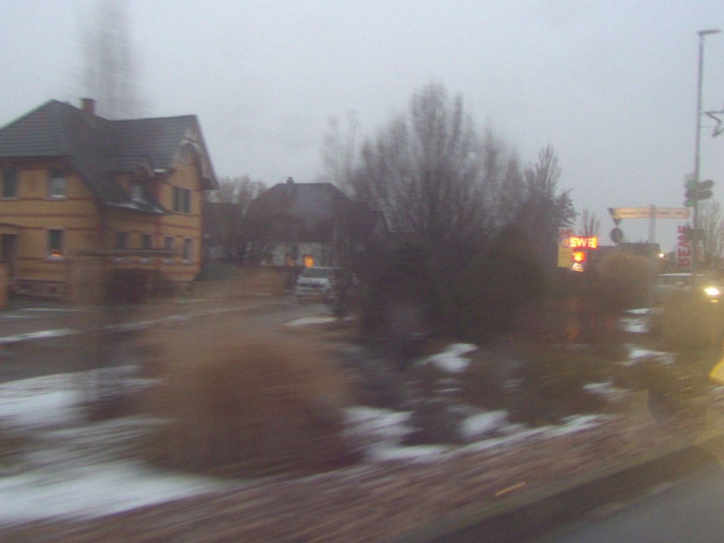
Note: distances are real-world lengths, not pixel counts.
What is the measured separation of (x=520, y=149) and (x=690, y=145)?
5.43 metres

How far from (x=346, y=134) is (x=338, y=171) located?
1128 millimetres

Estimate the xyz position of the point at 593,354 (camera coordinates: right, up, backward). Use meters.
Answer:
(2.84, -0.97, -7.74)

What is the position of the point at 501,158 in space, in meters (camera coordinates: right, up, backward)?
(4.18, 3.29, -18.70)

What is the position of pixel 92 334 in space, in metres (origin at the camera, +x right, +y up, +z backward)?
(-2.72, -0.61, -6.08)

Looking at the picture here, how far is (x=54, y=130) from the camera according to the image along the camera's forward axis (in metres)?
6.20

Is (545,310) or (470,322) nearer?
(545,310)

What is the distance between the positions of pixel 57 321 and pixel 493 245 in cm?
841

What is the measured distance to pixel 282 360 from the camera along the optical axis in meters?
11.8

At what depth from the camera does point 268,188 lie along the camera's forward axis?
44.9 m

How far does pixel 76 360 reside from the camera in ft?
20.3

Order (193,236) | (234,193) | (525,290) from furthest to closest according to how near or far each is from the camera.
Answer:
(234,193) → (193,236) → (525,290)

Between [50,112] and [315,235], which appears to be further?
[315,235]

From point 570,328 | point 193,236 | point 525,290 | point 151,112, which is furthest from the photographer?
point 193,236

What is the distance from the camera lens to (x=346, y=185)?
17327 mm

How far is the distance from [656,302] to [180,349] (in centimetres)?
1181

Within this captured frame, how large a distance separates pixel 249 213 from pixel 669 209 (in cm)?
3117

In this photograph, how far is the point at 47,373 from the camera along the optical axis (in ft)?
28.9

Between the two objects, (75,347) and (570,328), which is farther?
(570,328)

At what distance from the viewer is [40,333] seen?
19.1 feet

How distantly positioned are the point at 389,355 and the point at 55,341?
470cm

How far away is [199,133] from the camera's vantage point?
35.4m

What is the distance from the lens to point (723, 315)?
11038mm
